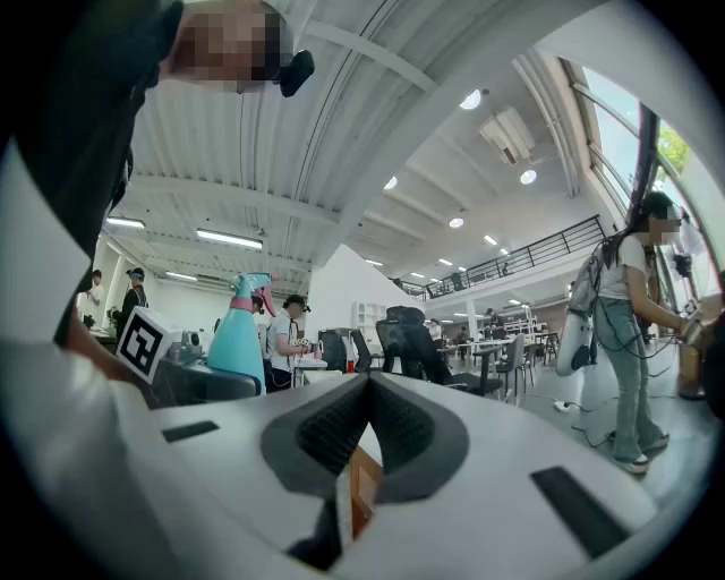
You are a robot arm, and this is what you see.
Operator: Work out how far point (314, 138) is from the camera's viewpoint. Give it in meters. Format: JSON
Robot: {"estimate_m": 1.32}
Operator: Work out how far point (252, 205) is from the camera's viewpoint. Give it in meters. Format: JSON
Robot: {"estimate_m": 1.96}
Operator: Work out how far point (324, 290) is from the camera's viewpoint. Give it in meters. Format: JSON
Robot: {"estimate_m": 3.84}
Operator: Work out how far point (452, 176) is from the camera's viewpoint. Give it in meters. Format: JSON
Robot: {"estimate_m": 4.53}
Operator: Work out how far point (275, 222) is from the camera's viewpoint. Give it in meters. Format: JSON
Robot: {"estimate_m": 2.56}
